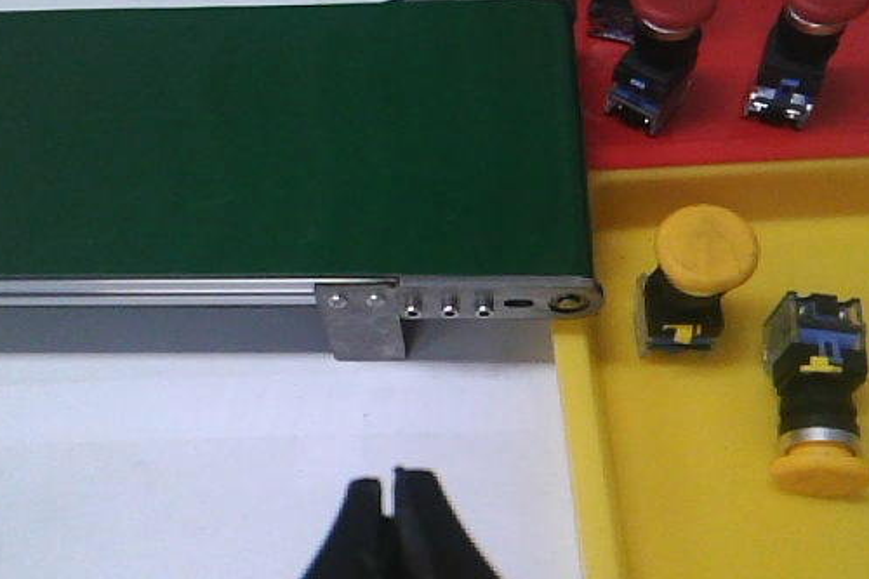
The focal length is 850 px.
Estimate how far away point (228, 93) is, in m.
0.390
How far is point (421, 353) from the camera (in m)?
0.402
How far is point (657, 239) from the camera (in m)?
0.333
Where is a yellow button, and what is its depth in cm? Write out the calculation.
Location: (706, 249)
Edges: (658, 257), (756, 241)
Size in the image = sqrt((756 - 658)**2 + (257 - 241)**2) = 99 px
Real size ~ 3.6 cm
Depth = focal length * real size / size in the image = 850 * 3.6 / 99 = 30.9 cm
